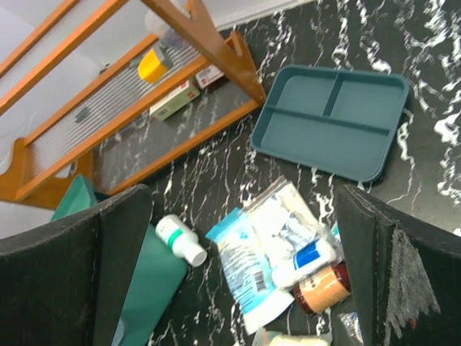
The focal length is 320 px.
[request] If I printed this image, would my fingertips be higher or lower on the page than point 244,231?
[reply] The fingertips are higher in the image.
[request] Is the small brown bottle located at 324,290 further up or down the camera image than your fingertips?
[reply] In the camera image, the small brown bottle located at 324,290 appears further down.
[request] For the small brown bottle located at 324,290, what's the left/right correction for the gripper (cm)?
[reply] Around 8.4 cm right.
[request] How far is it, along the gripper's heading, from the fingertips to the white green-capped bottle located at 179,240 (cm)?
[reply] Around 14.0 cm to go.
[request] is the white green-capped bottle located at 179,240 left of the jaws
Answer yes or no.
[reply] yes
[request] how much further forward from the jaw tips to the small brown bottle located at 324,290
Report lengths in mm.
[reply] 31 mm along the approach axis.
